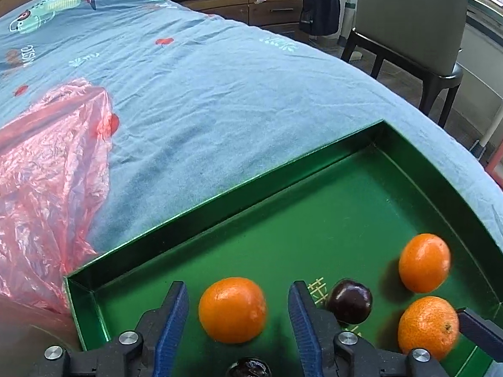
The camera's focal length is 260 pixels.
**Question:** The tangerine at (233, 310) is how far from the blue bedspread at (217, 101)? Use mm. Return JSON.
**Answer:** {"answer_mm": 235}

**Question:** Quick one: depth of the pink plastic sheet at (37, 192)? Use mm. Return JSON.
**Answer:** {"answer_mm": 206}

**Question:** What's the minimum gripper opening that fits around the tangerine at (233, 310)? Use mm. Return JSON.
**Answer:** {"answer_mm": 37}

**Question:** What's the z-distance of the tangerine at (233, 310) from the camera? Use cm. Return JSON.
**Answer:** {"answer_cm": 13.2}

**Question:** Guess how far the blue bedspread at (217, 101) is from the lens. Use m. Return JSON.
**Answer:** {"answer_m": 0.277}

